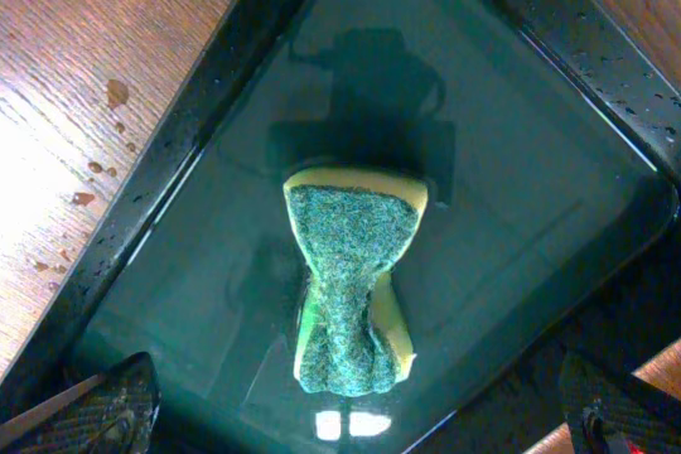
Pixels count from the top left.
- To get the tool pointing straight at the black tray at x=550, y=189, which way do I go and by how much?
- 8.0 cm to the right / 1.1 cm up.
- Does the TCP fall short of the black tray at x=550, y=189 after 5 cm along its heading?
- Yes.
